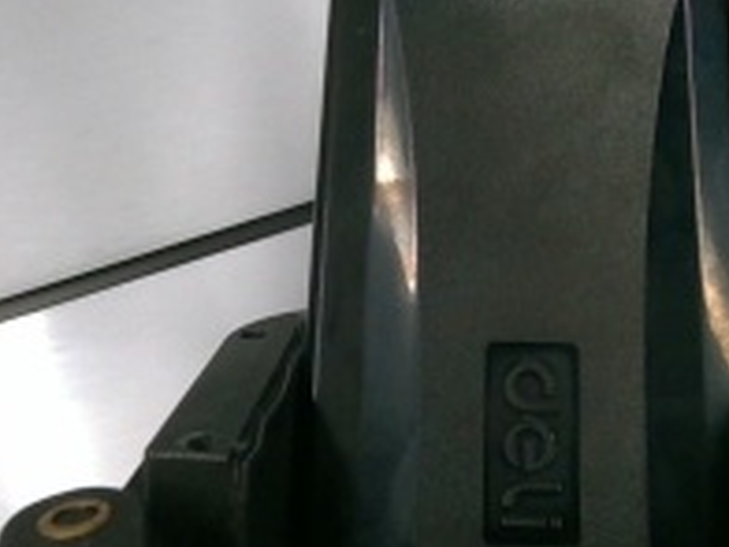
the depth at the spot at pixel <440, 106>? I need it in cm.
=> around 8.5 centimetres
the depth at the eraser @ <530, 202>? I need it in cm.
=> around 8.2 centimetres
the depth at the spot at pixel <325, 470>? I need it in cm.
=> around 7.7 centimetres
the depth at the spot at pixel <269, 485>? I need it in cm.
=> around 6.9 centimetres
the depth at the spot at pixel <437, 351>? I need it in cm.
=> around 7.8 centimetres
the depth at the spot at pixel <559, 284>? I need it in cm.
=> around 7.9 centimetres
